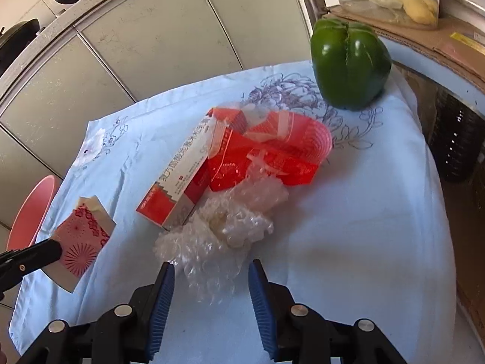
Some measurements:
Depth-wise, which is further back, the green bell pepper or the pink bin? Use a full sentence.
Of the green bell pepper and the pink bin, the one farther from the camera is the pink bin.
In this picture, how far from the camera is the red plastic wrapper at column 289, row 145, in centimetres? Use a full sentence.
The red plastic wrapper at column 289, row 145 sits 15.1 cm from the camera.
